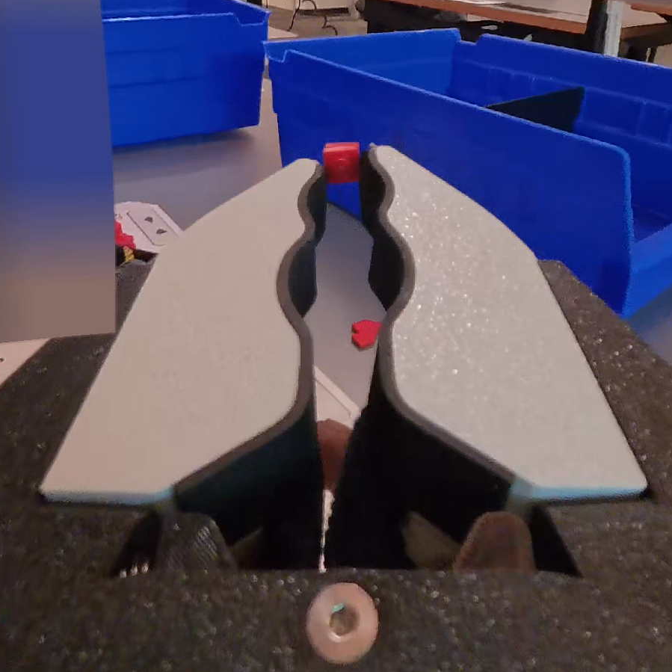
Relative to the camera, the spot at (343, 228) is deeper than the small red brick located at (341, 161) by 26.1 centimetres.
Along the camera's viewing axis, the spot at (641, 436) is 7.2 centimetres out.
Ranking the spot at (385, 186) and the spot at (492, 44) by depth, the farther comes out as the spot at (492, 44).
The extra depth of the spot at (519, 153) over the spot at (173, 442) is 19.3 centimetres.
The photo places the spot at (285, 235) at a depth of 10.0 centimetres.
